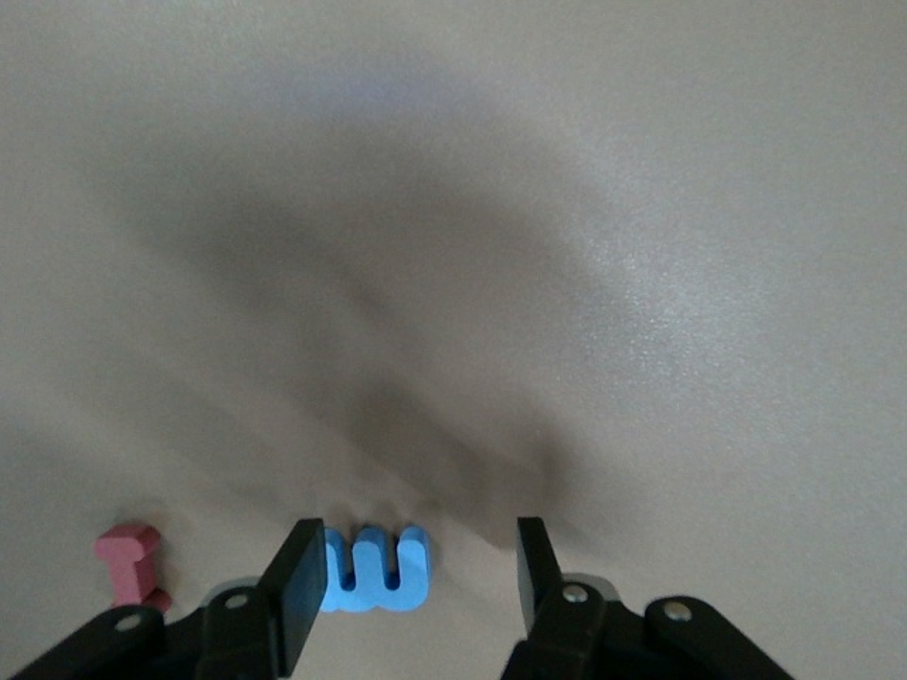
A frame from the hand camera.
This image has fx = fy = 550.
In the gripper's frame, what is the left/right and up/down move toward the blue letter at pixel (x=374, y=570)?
It needs 1.4 centimetres to the left and 0.8 centimetres down.
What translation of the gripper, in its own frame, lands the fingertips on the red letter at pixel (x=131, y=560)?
Roughly 9.0 centimetres to the left, 0.8 centimetres down and 0.4 centimetres forward.
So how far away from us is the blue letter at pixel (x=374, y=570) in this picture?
It's 16.3 centimetres away.
